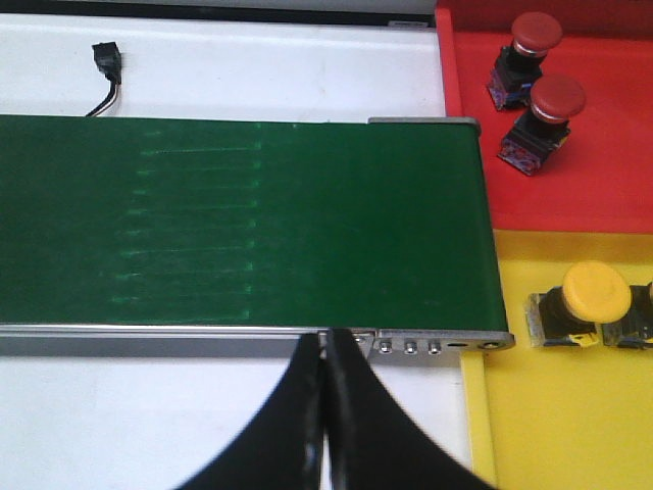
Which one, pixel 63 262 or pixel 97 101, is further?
pixel 97 101

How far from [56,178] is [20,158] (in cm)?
3.0

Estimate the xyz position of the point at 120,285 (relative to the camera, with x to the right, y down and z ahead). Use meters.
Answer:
(-0.118, 0.030, 0.295)

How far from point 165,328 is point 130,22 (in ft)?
1.113

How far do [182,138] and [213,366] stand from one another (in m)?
0.157

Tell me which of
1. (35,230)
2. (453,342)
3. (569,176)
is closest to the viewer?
(453,342)

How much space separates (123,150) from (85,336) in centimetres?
12.4

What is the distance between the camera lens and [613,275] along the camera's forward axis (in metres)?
0.295

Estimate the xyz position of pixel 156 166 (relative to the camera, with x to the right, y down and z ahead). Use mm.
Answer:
(-109, -44, 332)

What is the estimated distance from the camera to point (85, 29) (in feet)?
1.583

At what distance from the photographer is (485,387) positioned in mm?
310

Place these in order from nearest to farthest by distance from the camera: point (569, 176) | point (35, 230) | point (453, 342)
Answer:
point (453, 342) < point (35, 230) < point (569, 176)

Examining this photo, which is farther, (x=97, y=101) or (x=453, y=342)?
(x=97, y=101)

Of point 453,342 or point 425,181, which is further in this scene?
point 425,181

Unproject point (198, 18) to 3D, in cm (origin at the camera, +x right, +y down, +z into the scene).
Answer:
(-12.1, -20.8, 49.2)

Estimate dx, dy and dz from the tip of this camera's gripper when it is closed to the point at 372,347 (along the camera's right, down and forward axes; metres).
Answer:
(0.027, 0.037, 0.185)

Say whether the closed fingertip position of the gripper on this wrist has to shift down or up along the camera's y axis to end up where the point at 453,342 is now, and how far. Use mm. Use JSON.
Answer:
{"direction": "down", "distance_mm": 31}

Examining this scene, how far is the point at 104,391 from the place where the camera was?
1.102 ft

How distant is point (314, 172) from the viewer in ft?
1.092

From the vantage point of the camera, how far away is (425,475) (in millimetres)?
63

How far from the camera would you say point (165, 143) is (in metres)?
0.340

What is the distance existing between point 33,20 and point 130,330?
14.50 inches

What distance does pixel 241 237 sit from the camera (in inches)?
12.24

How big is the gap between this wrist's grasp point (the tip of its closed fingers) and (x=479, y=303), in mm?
198

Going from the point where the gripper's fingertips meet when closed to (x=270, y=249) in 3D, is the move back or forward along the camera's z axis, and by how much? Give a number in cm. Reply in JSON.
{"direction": "forward", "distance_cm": 19.1}

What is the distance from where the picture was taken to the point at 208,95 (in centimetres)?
44.9

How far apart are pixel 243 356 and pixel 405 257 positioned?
13.0cm
